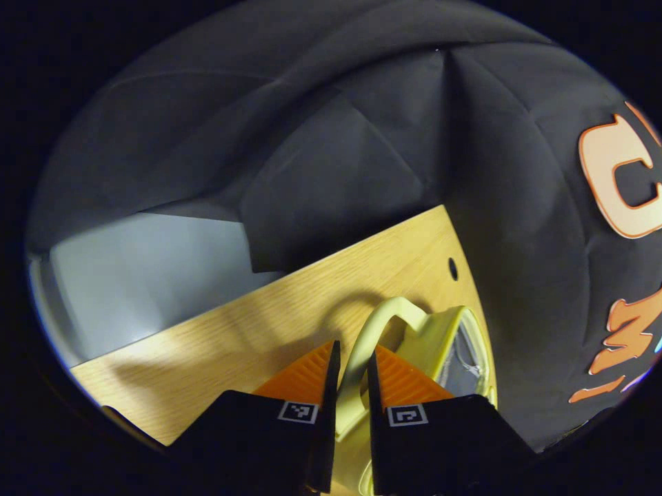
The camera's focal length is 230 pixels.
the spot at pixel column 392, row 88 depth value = 44.1 centimetres
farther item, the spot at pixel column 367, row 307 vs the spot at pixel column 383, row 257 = the spot at pixel column 383, row 257
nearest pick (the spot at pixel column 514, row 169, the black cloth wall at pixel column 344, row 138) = the spot at pixel column 514, row 169
